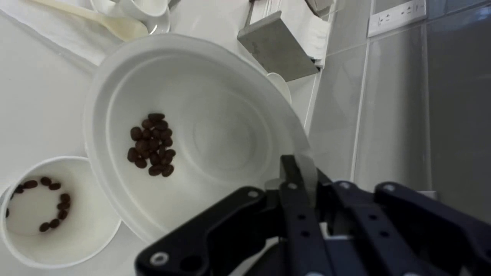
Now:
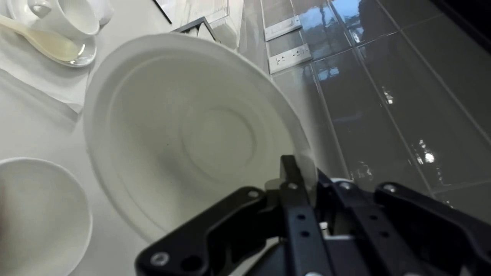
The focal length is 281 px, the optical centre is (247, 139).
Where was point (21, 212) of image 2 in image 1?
[85, 185]
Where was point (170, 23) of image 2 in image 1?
out of view
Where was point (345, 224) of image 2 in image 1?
on the gripper
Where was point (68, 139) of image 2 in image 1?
hidden
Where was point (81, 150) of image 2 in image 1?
hidden
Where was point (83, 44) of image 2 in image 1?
[156, 24]
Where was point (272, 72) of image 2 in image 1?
[370, 35]
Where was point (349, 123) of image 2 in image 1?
[453, 113]
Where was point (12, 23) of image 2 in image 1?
[92, 14]
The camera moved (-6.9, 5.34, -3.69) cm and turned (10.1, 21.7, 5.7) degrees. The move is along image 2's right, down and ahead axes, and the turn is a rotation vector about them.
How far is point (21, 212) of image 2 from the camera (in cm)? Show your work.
Same point in image 1: (85, 185)
Lens distortion: small
Corrected for the turn = (85, 185) rotated by (-10.1, -21.7, -5.7) degrees = (-117, 301)
Parallax in x = -117 - 21 = -138 px
Pixels from centre = -117 - 247 = -364 px
Depth = (focal length * move right - pixels from centre * move ahead) / parallax = (281 * (-6.9) - (-364) * (-3.69)) / (-138) = (-1938.9 - 1343.16) / (-138) = -3282.06 / (-138) = 23.8 cm
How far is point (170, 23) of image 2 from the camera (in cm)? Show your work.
Same point in image 1: out of view, so can't triangulate
Estimated depth: about 74.8 cm
